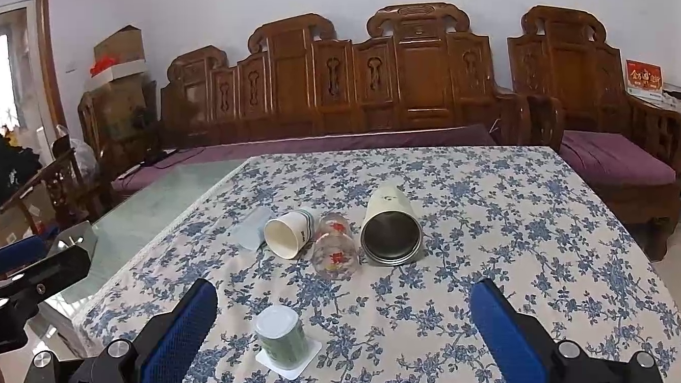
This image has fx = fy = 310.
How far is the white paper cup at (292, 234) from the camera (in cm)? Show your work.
True span ~ 6.7 cm
Edge pixels: (284, 214), (299, 251)
Span in pixels = sqrt((299 - 284)**2 + (251 - 214)**2) = 40 px
Distance = focal length * true span / span in pixels = 310 * 6.7 / 40 = 51.9 cm
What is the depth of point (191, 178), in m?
1.018
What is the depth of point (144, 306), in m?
0.431
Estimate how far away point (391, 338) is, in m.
0.351
